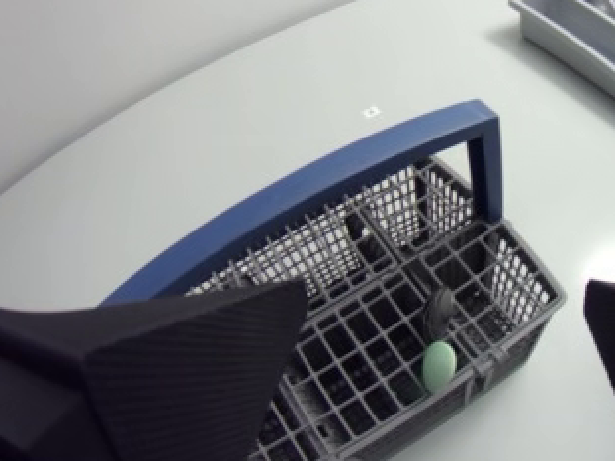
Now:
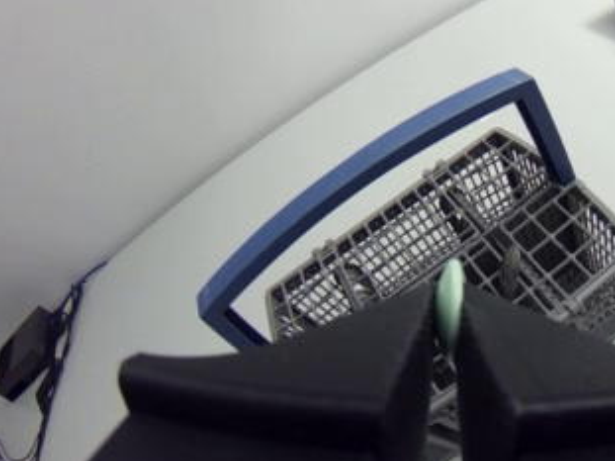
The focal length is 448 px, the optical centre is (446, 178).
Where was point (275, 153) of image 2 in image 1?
[144, 124]
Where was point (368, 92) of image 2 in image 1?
[249, 69]
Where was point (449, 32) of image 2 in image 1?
[342, 18]
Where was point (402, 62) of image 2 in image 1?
[288, 42]
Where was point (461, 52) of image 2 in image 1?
[353, 42]
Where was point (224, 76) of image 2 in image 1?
[102, 31]
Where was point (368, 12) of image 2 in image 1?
out of view
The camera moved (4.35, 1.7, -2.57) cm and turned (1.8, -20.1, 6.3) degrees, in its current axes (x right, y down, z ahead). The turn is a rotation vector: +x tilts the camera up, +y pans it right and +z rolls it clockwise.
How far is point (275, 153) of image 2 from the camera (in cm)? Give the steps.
Same point in image 1: (144, 124)
Lens distortion: too large to triangulate
Estimated depth ≈ 65.2 cm
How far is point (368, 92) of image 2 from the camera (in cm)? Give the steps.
Same point in image 1: (249, 69)
Lens distortion: too large to triangulate
Estimated depth ≈ 66.8 cm
